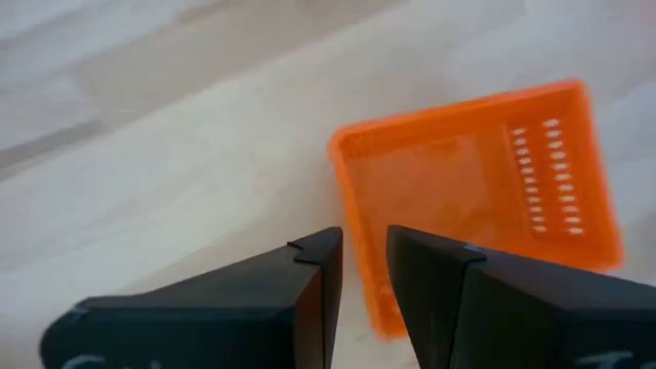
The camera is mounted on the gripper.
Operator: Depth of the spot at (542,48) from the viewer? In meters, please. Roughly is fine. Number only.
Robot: 0.26
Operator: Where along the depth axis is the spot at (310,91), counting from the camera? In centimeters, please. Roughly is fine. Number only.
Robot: 23
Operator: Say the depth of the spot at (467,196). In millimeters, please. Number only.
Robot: 239
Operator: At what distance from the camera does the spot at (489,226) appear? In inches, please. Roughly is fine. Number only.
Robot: 9
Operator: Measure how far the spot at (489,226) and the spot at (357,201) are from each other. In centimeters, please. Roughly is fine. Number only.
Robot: 10
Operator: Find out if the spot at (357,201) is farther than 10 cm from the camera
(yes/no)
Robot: yes
